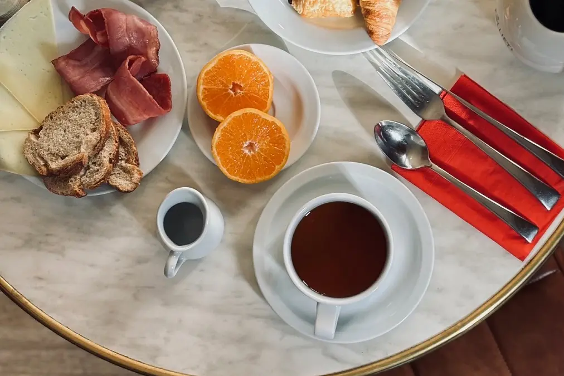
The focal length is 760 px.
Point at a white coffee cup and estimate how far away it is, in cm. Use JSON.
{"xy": [325, 302], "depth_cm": 57.7}
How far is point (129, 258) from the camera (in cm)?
65.2
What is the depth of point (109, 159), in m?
0.620
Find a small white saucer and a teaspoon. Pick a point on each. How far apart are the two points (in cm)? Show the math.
Small white saucer: at (401, 268), depth ≈ 63.1 cm
Teaspoon: at (419, 158), depth ≈ 63.4 cm
Gap in the image plane ≈ 9.2 cm
Depth gap = 63.4 − 63.1 = 0.3 cm
Total distance = √(gap in the image plane² + depth gap²) = √(9.2² + 0.3²) = 9.2 cm
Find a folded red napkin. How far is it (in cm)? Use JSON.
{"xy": [487, 168], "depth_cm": 64.4}
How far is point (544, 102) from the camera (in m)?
0.645
